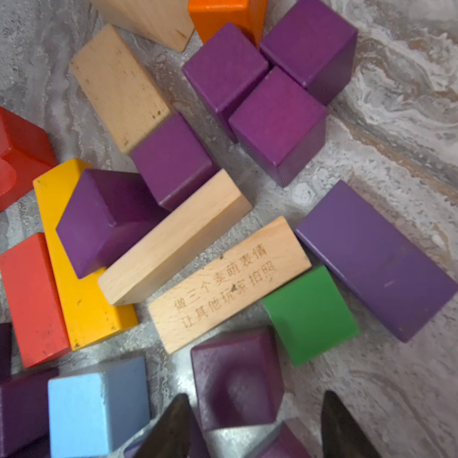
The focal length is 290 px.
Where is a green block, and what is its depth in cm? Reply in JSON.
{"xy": [310, 314], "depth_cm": 11.8}
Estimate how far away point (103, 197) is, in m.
0.119
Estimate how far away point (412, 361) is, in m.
0.121
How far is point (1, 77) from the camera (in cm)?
19.3
